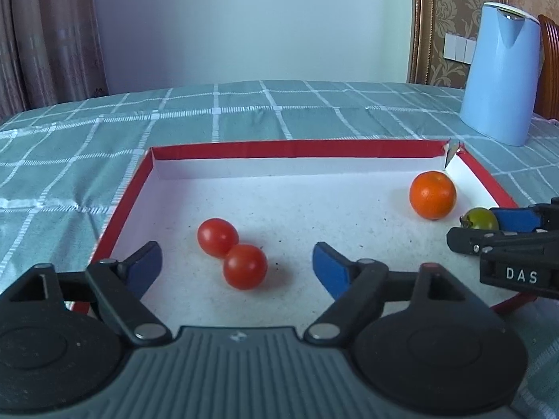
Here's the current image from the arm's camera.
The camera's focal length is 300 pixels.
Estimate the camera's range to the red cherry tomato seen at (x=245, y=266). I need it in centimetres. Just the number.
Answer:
16.4
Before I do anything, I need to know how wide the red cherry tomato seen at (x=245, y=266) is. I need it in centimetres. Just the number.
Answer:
2.6
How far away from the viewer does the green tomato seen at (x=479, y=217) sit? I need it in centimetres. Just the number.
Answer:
16.6
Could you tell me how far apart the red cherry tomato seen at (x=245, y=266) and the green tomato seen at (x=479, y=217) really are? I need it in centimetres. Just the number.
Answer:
17.8
